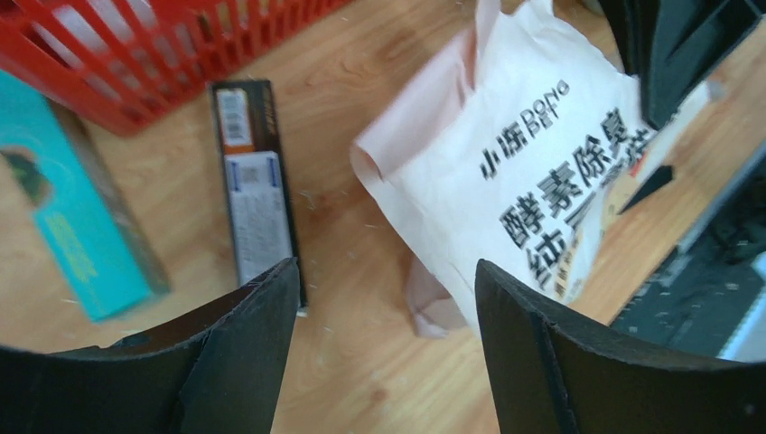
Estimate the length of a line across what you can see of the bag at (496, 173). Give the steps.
True size ≈ 23.6 cm
Edges: (409, 305), (586, 38)
Size in pixels = √((586 - 409)² + (305 - 38)²) = 320 px
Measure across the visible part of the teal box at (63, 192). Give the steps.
True size ≈ 5.2 cm
Edges: (34, 209), (104, 170)
Size in pixels = √((104 - 34)² + (209 - 170)²) = 80 px
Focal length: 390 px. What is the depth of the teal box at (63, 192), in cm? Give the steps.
Depth = focal length · true size / size in pixels = 390 · 5.2 / 80 = 25.4 cm
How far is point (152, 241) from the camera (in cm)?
30.6
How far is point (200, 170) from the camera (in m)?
0.325
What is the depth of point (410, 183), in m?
0.160
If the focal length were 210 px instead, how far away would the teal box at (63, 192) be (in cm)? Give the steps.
Depth = focal length · true size / size in pixels = 210 · 5.2 / 80 = 13.7 cm
